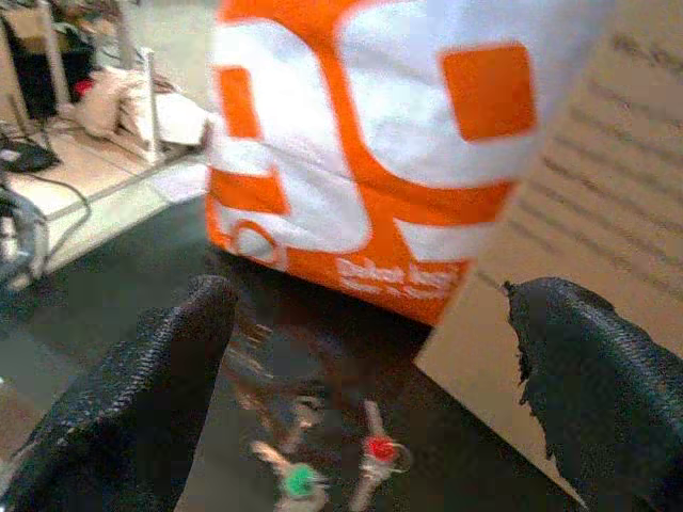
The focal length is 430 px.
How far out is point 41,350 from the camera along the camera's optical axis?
316 mm

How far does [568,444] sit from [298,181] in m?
0.290

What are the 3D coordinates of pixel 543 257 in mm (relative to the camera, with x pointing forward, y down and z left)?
(258, 3, -121)

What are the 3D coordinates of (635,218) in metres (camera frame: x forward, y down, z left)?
(0.219, -0.018, -0.149)

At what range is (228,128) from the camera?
1.187 feet

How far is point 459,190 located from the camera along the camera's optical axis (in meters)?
0.297

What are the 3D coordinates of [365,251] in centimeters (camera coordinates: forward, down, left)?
(34.9, -0.1, -1.8)

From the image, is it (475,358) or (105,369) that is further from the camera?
(475,358)

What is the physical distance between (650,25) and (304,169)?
222 millimetres

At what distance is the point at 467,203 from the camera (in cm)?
30.2

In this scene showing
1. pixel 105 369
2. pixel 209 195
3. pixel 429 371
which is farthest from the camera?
pixel 209 195

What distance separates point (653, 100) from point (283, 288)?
30.8 centimetres

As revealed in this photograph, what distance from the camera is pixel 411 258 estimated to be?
337mm

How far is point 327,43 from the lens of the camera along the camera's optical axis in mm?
285

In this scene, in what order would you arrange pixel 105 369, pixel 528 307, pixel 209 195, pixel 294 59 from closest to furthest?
pixel 105 369 < pixel 528 307 < pixel 294 59 < pixel 209 195

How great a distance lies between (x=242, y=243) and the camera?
0.400m

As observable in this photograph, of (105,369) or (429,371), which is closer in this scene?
(105,369)

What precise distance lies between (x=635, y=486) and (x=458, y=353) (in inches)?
10.90

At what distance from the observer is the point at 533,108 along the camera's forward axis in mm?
264

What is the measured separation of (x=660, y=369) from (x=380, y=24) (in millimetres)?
253

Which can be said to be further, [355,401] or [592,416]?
[355,401]

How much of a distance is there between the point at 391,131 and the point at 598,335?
238 mm

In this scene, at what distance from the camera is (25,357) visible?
31.0cm
